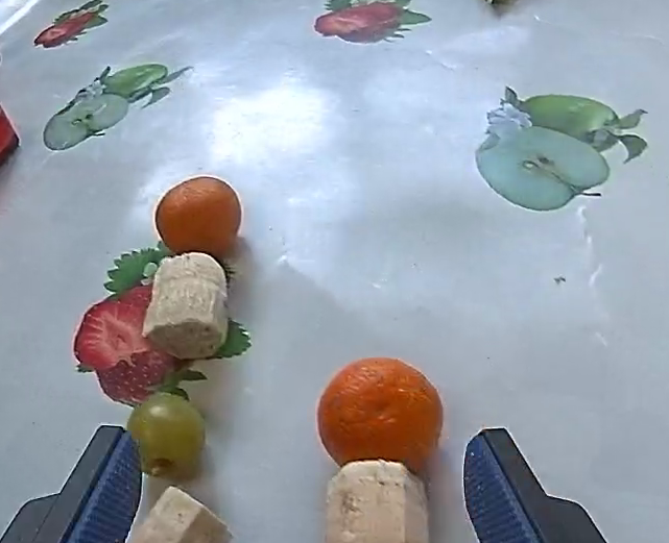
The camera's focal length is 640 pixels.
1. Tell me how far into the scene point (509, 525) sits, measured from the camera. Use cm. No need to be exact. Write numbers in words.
nine centimetres
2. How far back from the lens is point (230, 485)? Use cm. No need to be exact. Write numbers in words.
nineteen centimetres
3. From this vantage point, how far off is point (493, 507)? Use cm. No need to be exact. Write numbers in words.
ten centimetres
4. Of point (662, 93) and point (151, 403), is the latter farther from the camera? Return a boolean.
false
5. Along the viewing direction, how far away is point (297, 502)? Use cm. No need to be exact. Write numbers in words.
nineteen centimetres
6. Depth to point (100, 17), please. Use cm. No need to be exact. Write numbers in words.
forty-nine centimetres
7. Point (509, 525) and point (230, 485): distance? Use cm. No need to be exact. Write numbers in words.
twelve centimetres
